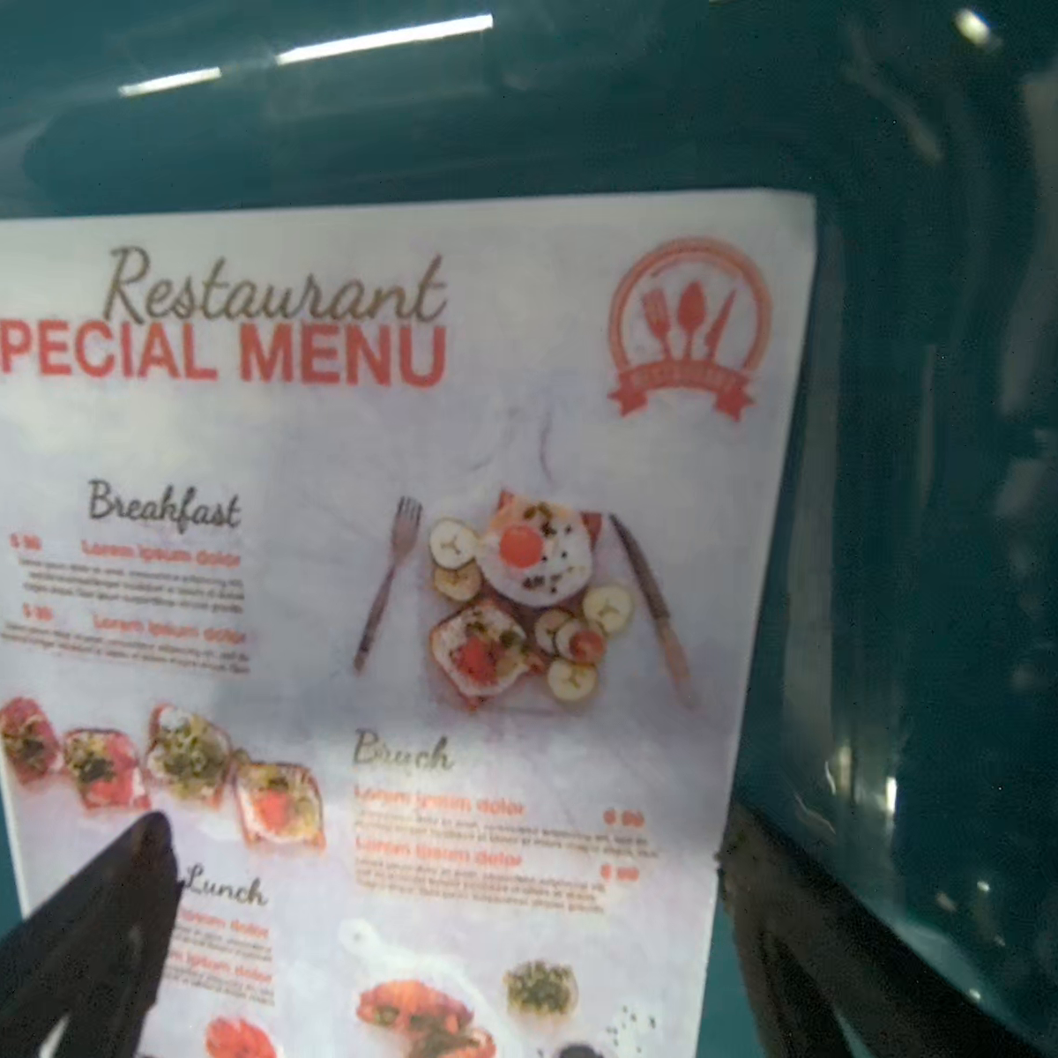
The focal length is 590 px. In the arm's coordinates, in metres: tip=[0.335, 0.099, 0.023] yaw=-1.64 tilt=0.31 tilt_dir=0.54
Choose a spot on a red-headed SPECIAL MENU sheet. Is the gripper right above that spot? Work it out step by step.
Red-headed SPECIAL MENU sheet: at (361, 472)
Spot straight below the gripper: (453, 831)
Offset right in the picture ≈ -0.015 m
Offset up in the picture ≈ 0.056 m
Picture right, in the arm's axes = (cos(yaw), sin(yaw)) = (cos(-1.64), sin(-1.64)) = (-0.069, -0.998)
Picture up, in the arm's axes = (-sin(yaw), cos(yaw)) = (0.998, -0.069)
Move = offset right * picture right + offset up * picture up = -0.015 * (-0.069, -0.998) + 0.056 * (0.998, -0.069) = (0.057, 0.011) m
Goal = tip + move = (0.335, 0.099) + (0.057, 0.011) = (0.392, 0.110) m
Length of the move = sqrt(0.057^2 + 0.011^2) = 0.058 m
Lined up (within 0.02 m)? 0.058 >= 0.02, so no
